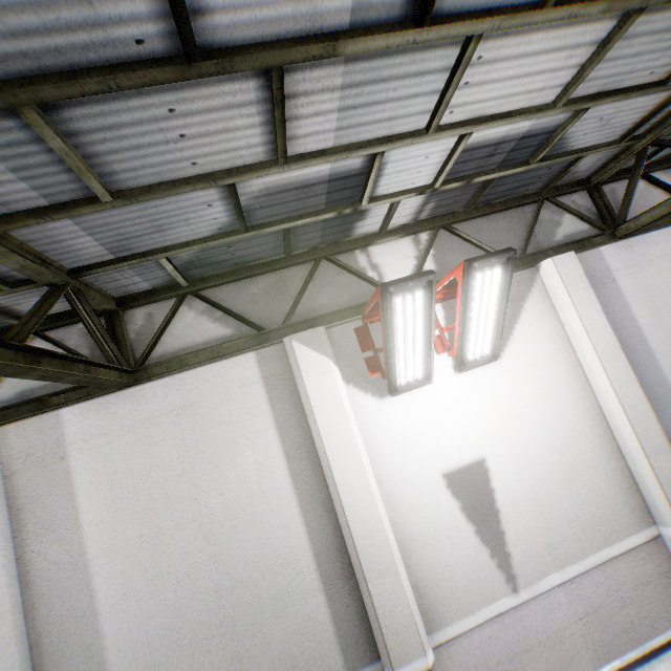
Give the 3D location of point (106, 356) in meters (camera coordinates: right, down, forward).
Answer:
(-2.71, 0.25, 3.97)

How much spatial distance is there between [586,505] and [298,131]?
5625 millimetres

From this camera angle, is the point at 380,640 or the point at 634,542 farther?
the point at 634,542

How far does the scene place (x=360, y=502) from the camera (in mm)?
3947

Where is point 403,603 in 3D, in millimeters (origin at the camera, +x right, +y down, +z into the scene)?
(761, 3013, 3773)

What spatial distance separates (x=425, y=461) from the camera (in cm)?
436

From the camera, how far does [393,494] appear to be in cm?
423

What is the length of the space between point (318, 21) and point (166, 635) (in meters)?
5.67

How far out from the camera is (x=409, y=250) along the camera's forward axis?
5.03 m

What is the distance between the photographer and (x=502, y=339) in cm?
484

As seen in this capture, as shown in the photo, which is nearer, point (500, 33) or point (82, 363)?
point (500, 33)

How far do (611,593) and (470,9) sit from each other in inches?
251

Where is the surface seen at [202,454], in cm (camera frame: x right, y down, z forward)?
(-161, 145, 408)

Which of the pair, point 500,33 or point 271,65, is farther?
point 500,33

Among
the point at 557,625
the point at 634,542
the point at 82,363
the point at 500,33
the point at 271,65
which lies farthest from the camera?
the point at 634,542

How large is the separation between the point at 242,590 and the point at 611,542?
4.72 metres

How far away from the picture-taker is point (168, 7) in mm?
1679

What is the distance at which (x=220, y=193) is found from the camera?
3096mm

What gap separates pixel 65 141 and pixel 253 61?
4.25ft

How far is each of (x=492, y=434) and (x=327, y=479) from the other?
7.54ft

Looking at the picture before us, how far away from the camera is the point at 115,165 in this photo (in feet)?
8.03

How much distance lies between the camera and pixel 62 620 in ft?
11.8

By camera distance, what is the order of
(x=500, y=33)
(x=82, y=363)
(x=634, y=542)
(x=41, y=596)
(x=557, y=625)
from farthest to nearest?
(x=634, y=542), (x=557, y=625), (x=41, y=596), (x=82, y=363), (x=500, y=33)
